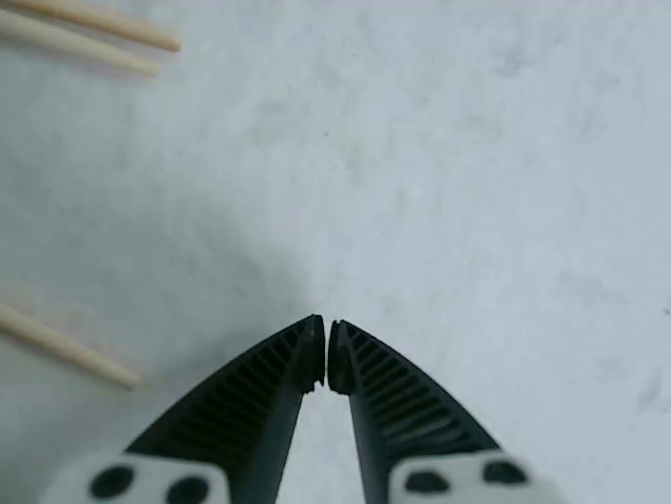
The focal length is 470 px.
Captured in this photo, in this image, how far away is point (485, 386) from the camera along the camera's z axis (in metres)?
0.197

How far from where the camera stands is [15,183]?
13.9 centimetres

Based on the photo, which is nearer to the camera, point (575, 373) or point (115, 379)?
point (115, 379)

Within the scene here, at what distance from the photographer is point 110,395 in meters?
0.151

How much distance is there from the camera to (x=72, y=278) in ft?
0.476

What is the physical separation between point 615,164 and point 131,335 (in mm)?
210

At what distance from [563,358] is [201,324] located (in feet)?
0.508

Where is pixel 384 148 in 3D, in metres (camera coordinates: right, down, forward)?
(0.015, -0.039, 0.177)

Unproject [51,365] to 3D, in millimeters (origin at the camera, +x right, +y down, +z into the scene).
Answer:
(-89, 35, 145)

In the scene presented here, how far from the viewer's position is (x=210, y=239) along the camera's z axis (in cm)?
15.8

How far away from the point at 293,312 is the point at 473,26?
130mm

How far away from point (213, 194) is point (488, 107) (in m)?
0.113

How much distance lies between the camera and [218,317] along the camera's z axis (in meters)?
0.159

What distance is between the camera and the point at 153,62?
0.149 metres

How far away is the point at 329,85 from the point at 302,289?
0.240 feet

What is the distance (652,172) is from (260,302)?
18.9 centimetres

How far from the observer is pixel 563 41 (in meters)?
0.201

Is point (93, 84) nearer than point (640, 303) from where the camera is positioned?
Yes

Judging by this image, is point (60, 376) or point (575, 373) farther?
point (575, 373)

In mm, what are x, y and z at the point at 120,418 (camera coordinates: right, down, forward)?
(-72, 53, 152)

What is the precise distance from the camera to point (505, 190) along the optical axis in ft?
0.641
